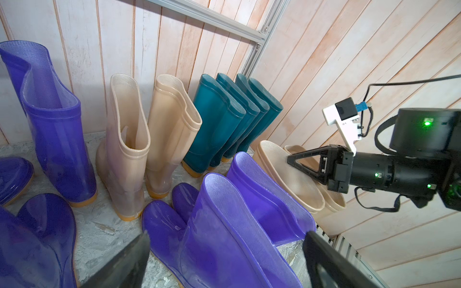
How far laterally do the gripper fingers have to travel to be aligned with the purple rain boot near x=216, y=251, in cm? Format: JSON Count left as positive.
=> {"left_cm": 1.3}
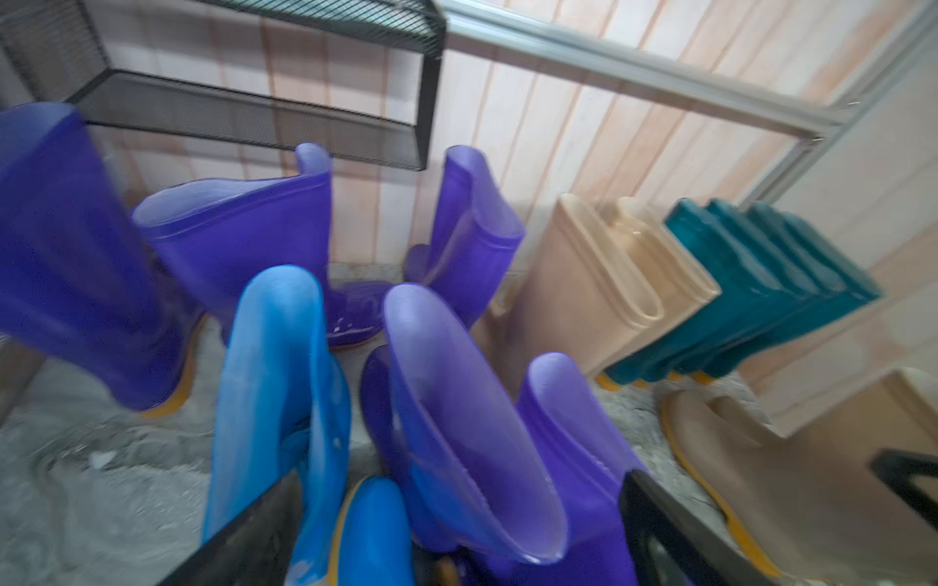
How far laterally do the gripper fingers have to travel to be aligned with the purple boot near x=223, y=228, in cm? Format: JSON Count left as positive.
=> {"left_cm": 18.6}
